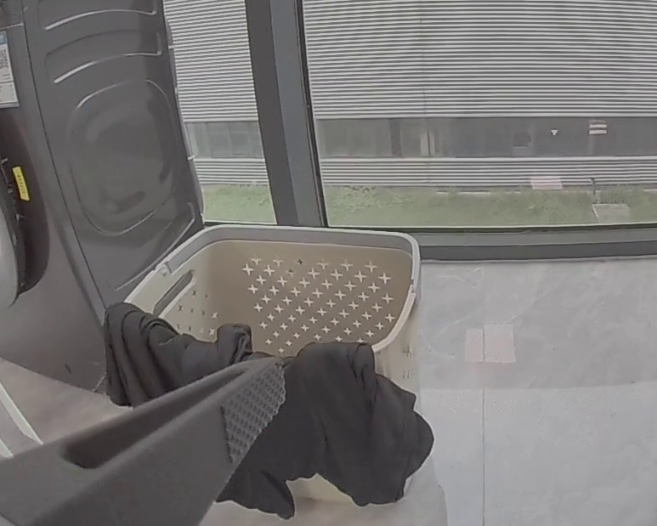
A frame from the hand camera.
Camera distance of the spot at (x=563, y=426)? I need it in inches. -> 27.3 inches or so.
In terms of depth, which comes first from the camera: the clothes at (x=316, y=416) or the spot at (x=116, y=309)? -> I'd say the clothes at (x=316, y=416).
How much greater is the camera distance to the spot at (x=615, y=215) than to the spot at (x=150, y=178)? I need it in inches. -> Around 6.2 inches deeper.
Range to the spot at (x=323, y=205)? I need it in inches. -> 50.8 inches or so.
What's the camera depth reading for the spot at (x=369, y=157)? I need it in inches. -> Looks like 46.0 inches.
